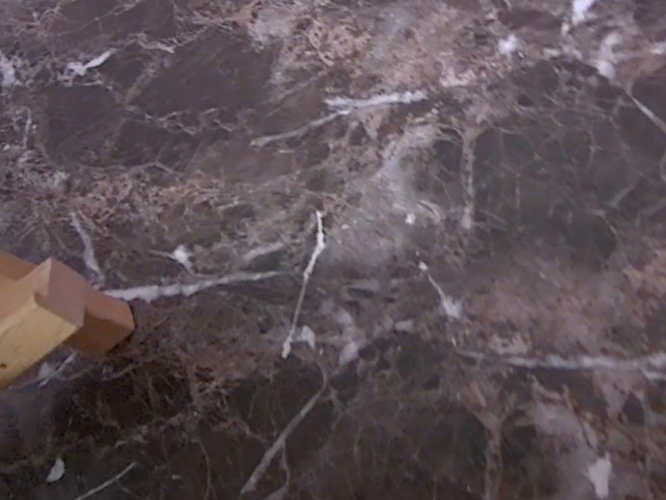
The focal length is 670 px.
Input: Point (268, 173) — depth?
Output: Point (268, 173) sits about 0.311 m away.
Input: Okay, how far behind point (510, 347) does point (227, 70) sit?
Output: It's 0.086 m farther away.
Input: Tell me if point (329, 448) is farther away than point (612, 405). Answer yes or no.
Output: yes
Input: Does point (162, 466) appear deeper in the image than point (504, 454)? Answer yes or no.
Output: yes
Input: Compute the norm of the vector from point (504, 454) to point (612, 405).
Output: Estimated: 0.042 m.
